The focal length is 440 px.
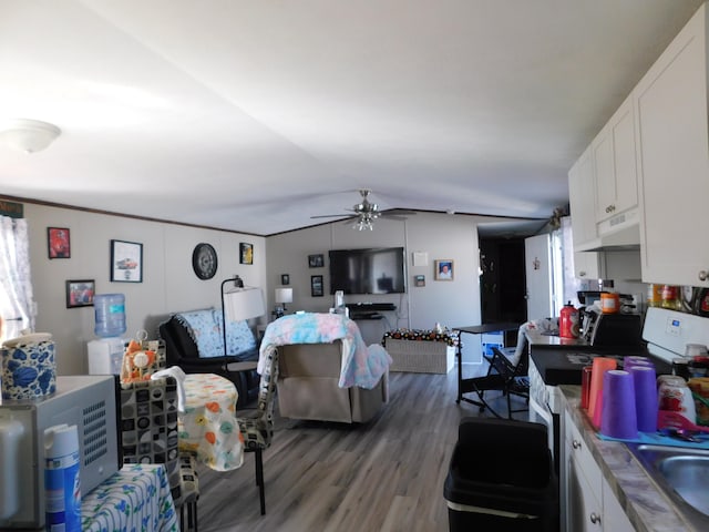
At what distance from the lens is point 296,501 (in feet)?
9.34

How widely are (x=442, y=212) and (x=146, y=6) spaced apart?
621 centimetres

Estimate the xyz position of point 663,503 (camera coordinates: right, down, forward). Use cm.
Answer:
(70, 54, 99)

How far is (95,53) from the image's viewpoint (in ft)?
5.85

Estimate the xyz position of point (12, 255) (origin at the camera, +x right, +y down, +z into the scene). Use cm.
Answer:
(-280, -9, 360)

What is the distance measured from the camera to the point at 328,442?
3836 millimetres

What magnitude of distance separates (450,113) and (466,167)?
139cm

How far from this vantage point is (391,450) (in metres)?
3.62

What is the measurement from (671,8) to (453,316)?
250 inches

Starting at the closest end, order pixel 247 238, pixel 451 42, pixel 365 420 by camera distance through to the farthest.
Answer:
1. pixel 451 42
2. pixel 365 420
3. pixel 247 238

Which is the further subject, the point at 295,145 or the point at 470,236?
the point at 470,236

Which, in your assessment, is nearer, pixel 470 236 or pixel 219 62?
pixel 219 62

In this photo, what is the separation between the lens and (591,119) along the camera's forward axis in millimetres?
2139

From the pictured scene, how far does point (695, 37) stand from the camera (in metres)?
1.11

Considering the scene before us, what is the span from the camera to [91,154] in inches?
118

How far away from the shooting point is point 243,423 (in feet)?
9.16

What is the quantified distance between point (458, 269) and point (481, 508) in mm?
5859

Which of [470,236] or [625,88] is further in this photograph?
[470,236]

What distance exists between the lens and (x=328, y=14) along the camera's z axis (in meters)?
1.45

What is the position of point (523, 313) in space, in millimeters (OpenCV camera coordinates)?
(3509, 978, 9133)

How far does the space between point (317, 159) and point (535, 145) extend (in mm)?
1901

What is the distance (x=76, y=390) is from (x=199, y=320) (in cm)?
480

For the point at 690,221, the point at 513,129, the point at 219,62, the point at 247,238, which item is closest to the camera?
the point at 690,221
